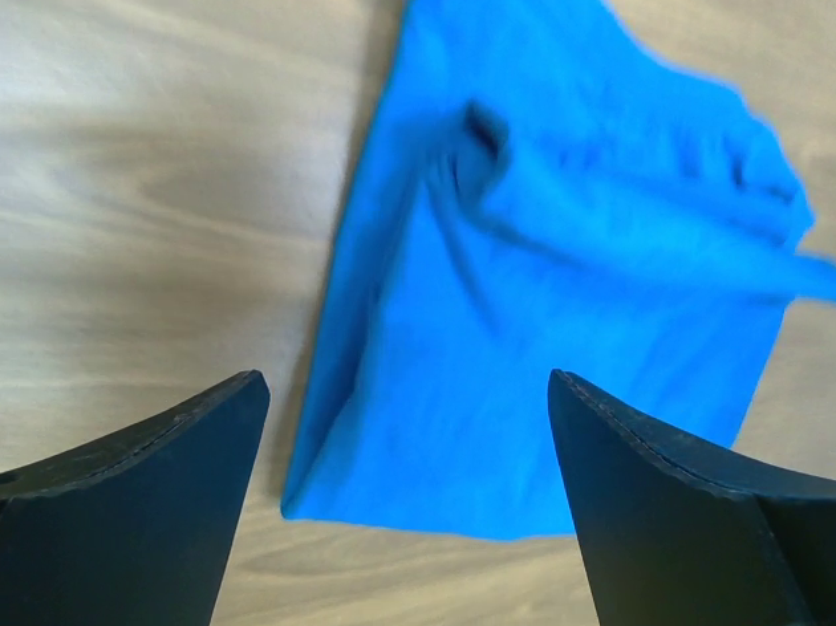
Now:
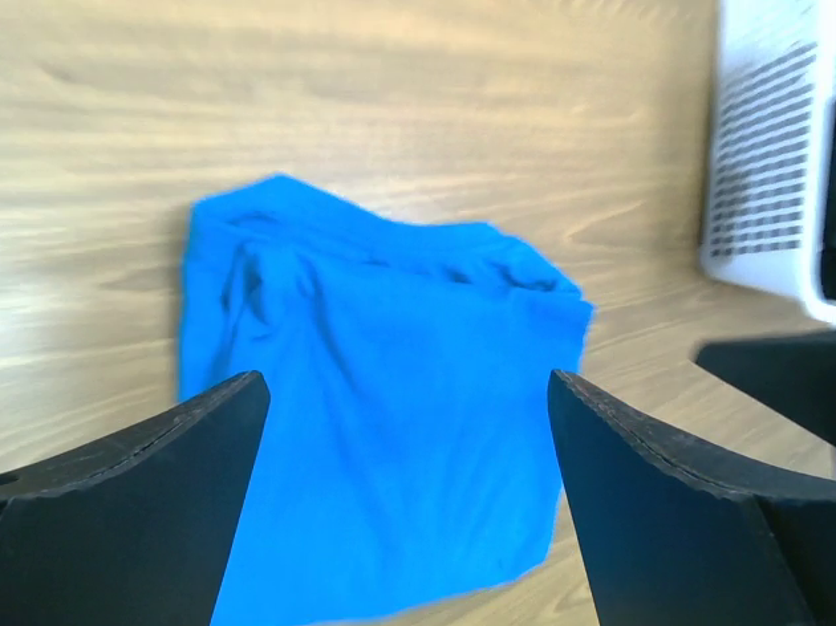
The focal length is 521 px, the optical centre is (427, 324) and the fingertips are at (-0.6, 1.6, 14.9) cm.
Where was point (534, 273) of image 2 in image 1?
[771, 178]
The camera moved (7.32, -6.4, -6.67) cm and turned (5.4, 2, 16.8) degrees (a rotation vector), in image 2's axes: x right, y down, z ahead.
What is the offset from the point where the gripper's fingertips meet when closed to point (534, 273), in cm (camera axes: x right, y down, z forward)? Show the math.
Match in image 1: (771, 178)
Lens distortion: small
With the camera's turn undone = (771, 178) rotated by (-5.4, -2, -16.8) degrees = (690, 146)
Parallax in x = 690 − 534 = 156 px
Pixels from centre = 690 − 427 = 263 px
Depth = (focal length × move right − pixels from centre × move ahead) / parallax = (521 × 7.32 − 263 × (-6.67)) / 156 = (3813.72 − (-1754.21)) / 156 = 5567.93 / 156 = 35.7 cm
Right of the camera = (x − centre x) × depth / focal length = (534 − 427) × 35.7 / 521 = 7.3 cm
Down from the camera = (y − centre y) × depth / focal length = (273 − 324) × 35.7 / 521 = -3.5 cm
From the fingertips = (right, down, depth) − fingertips = (7.3, -3.5, 35.7) − (-0.6, 1.6, 14.9) = (7.9, -5.1, 20.8) cm
Between the fingers? no
